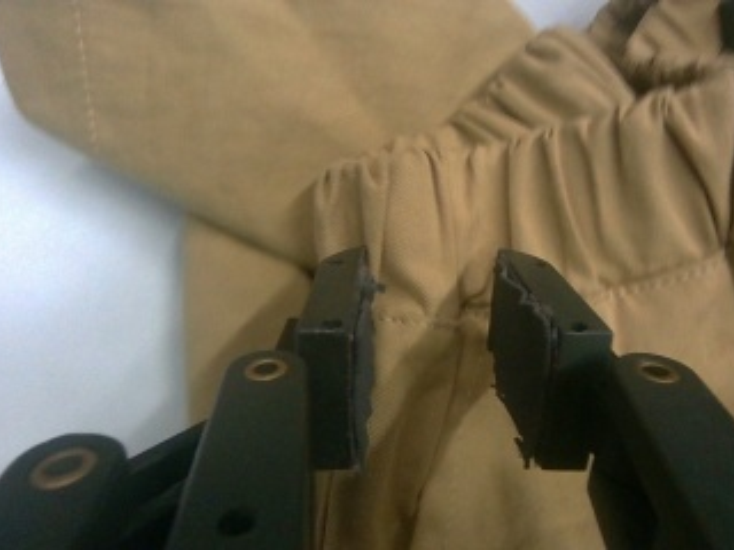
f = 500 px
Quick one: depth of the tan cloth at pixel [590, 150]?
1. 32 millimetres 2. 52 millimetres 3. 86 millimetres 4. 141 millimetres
4
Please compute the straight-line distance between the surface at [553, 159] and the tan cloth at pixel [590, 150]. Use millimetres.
18 millimetres.
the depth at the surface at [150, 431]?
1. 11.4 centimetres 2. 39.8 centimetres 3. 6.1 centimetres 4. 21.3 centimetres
1
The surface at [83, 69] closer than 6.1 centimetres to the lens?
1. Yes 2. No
2
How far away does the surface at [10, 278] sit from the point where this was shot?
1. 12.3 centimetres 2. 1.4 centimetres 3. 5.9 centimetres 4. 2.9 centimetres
1
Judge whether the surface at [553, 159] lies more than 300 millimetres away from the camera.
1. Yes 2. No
2
